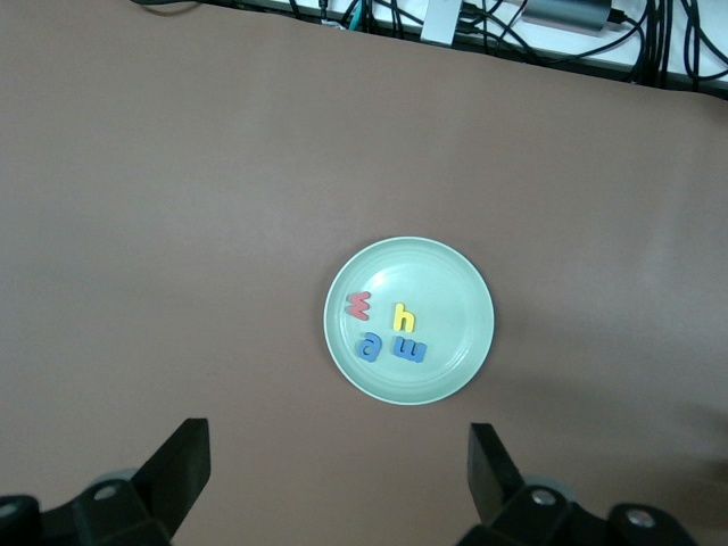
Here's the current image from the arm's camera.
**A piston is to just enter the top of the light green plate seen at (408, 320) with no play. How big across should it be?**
roughly 18.8 cm

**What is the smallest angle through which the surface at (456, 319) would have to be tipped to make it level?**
roughly 4°

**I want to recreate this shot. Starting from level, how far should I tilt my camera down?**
roughly 85°

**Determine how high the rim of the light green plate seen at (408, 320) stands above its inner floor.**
roughly 2.0 cm

